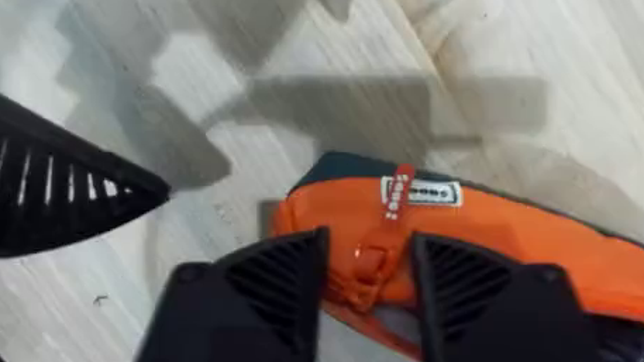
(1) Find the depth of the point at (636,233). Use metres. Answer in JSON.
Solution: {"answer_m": 0.279}
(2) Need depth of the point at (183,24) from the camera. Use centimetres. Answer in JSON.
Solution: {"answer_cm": 27.0}
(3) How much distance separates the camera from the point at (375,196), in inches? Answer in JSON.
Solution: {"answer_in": 8.9}
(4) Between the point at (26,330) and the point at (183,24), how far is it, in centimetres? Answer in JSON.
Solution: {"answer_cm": 19.0}
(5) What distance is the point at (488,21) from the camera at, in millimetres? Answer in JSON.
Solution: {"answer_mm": 266}
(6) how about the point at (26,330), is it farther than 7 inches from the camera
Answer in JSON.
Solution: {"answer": true}
